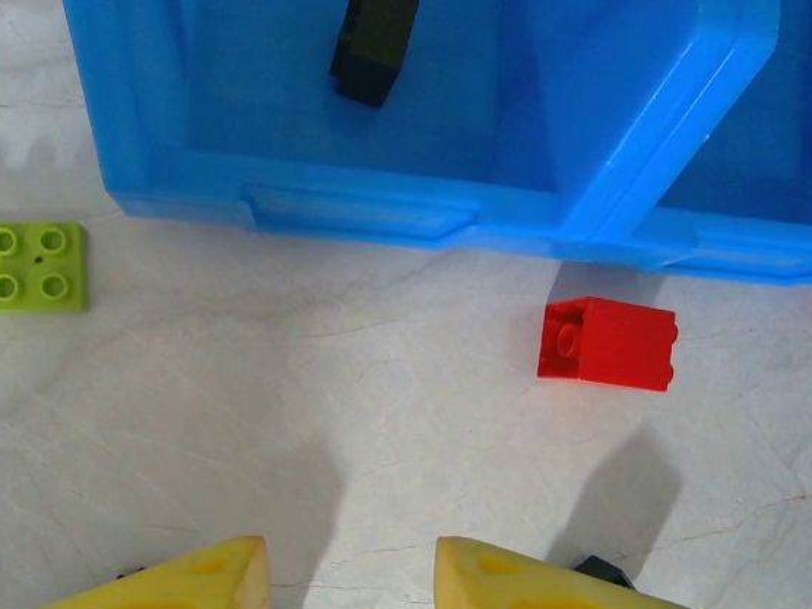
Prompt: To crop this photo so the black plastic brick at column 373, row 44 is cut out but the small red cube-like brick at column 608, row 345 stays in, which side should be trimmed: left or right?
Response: Left

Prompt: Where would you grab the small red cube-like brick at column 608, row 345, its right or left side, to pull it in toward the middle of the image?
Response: Left

